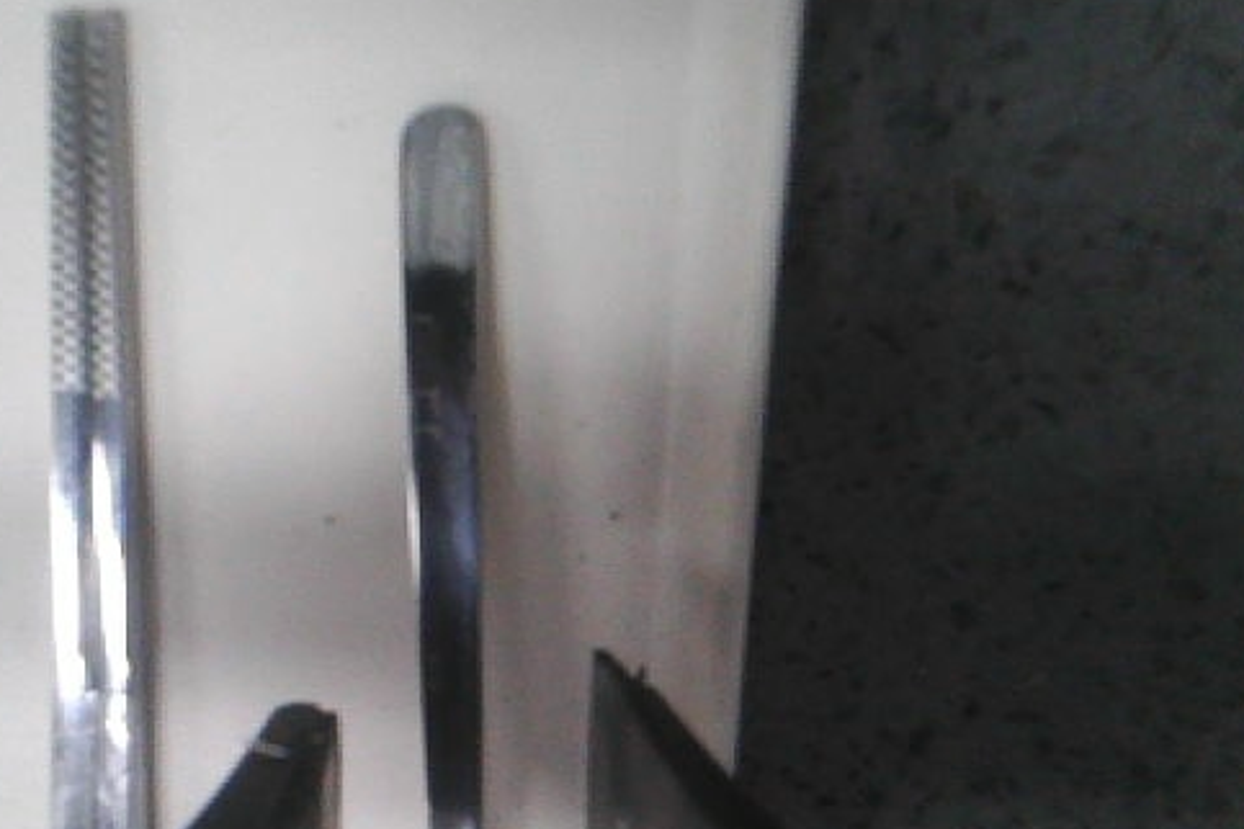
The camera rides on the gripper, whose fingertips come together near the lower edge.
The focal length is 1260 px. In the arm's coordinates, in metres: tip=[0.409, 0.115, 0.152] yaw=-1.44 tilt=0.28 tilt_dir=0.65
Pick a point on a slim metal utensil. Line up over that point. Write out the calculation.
Slim metal utensil: at (99, 500)
Spot straight below the gripper: (517, 682)
Gap right in the picture ≈ -0.048 m
Gap up in the picture ≈ 0.023 m
Picture right, in the arm's axes = (cos(yaw), sin(yaw)) = (cos(-1.44), sin(-1.44)) = (0.130, -0.991)
Picture up, in the arm's axes = (-sin(yaw), cos(yaw)) = (0.991, 0.130)
Move = gap right · picture right + gap up · picture up = -0.048 · (0.130, -0.991) + 0.023 · (0.991, 0.130) = (0.017, 0.051) m
Target = tip + move = (0.409, 0.115) + (0.017, 0.051) = (0.426, 0.166) m
Distance to move = √(0.017² + 0.051²) = 0.054 m
Lined up before the move (within 0.02 m)? 0.054 ≥ 0.02, so no
